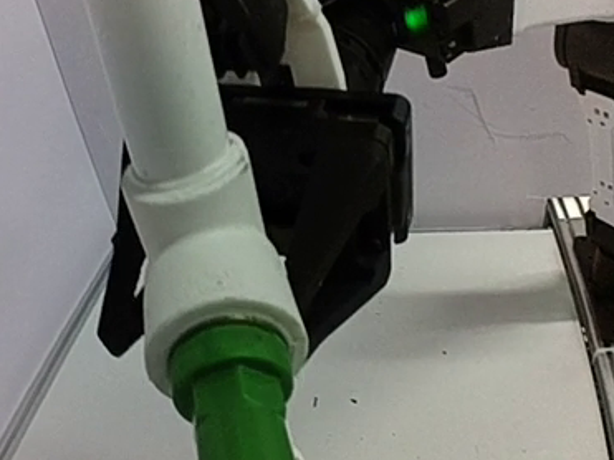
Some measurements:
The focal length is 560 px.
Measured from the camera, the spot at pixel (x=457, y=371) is 65.0 cm away.
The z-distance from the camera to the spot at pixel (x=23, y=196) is 72.9 cm.
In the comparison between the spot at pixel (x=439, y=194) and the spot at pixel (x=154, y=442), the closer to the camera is the spot at pixel (x=154, y=442).
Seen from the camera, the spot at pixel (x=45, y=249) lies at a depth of 78.2 cm.
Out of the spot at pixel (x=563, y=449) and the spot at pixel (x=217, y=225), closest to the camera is the spot at pixel (x=217, y=225).
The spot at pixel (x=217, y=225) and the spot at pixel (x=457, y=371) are 57.9 cm apart.
